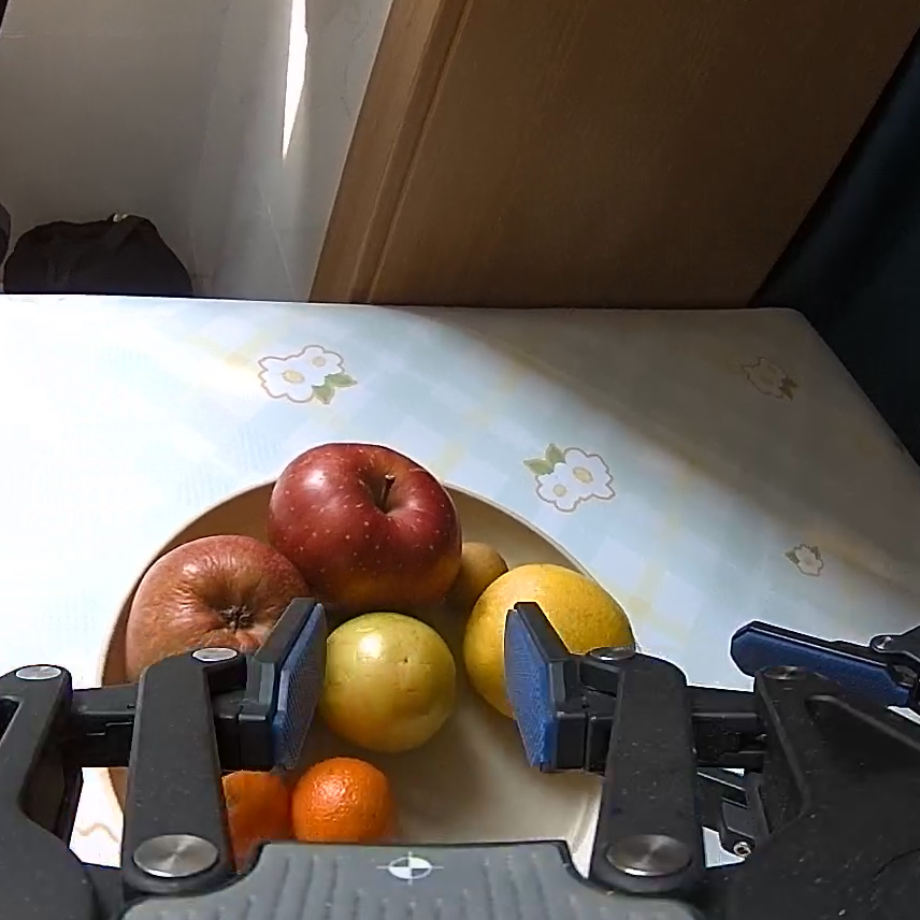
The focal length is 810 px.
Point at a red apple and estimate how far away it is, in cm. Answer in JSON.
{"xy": [358, 518], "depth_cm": 25.8}
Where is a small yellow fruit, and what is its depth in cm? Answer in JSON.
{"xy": [387, 698], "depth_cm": 23.7}
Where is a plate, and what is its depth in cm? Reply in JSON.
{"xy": [471, 785], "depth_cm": 26.4}
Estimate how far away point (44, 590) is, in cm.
26.9
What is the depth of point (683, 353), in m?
0.487
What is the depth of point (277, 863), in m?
0.062
